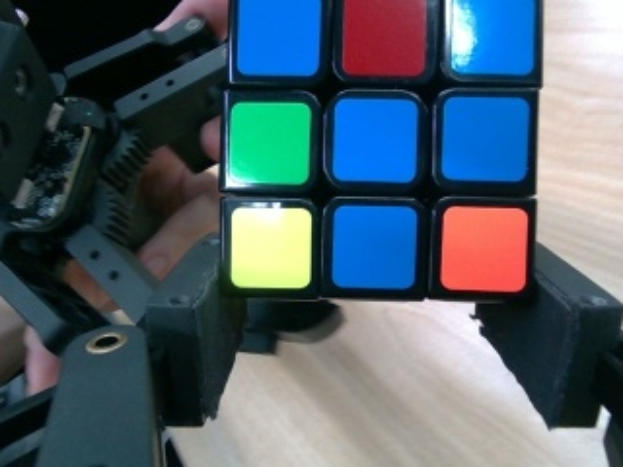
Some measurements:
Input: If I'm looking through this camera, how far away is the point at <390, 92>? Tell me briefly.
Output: The camera sees the point at <390, 92> at a depth of 7.0 cm.
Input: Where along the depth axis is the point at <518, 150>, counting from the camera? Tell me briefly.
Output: The z-distance from the camera to the point at <518, 150> is 6.9 cm.
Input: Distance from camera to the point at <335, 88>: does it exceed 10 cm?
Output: no
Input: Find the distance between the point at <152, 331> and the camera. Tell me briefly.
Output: The depth of the point at <152, 331> is 6.8 cm.
